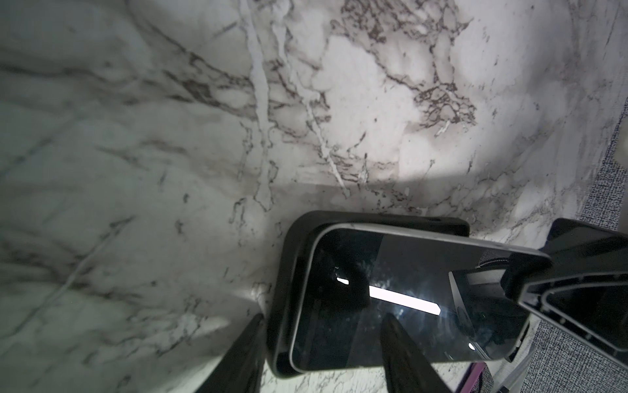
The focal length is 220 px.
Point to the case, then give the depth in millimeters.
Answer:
[282, 289], 90 millimeters

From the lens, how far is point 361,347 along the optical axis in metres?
0.106

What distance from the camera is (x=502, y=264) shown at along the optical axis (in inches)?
4.91

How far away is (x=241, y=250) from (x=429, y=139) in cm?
11.6

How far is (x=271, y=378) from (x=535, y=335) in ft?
2.539

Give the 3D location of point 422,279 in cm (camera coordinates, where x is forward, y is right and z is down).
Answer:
(10.9, 5.0, 3.6)

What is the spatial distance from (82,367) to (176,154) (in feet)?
0.217

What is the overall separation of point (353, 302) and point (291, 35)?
100 mm

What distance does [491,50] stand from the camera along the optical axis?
141 mm

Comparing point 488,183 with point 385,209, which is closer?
point 385,209

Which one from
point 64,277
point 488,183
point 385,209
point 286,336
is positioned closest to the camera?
point 64,277

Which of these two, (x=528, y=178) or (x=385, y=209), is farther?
(x=528, y=178)

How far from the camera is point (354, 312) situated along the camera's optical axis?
99mm

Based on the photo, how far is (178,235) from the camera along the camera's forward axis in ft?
0.234

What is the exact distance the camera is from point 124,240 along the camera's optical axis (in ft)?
0.211

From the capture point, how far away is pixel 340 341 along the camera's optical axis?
0.100m

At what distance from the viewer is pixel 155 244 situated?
0.225 ft

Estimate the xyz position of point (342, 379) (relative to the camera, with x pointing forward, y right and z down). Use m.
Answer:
(0.140, 0.013, 0.106)
